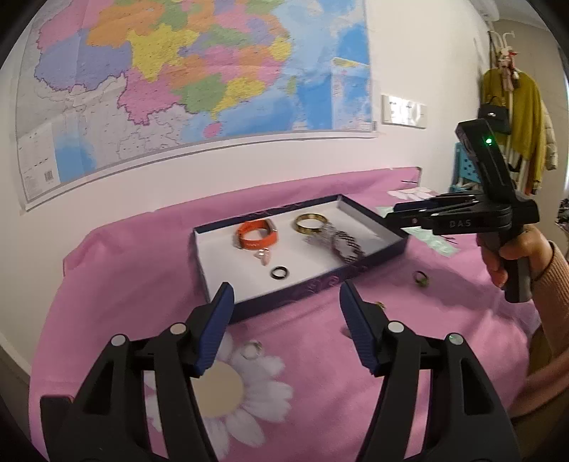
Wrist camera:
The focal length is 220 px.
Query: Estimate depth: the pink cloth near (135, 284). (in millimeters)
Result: approximately 258 mm
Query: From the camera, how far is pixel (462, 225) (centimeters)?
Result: approximately 14.4 cm
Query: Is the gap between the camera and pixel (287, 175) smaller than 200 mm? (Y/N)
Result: N
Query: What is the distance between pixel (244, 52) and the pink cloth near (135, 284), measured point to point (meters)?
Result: approximately 0.451 m
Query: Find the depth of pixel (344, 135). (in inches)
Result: approximately 19.7 in
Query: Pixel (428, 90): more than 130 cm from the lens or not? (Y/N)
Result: N
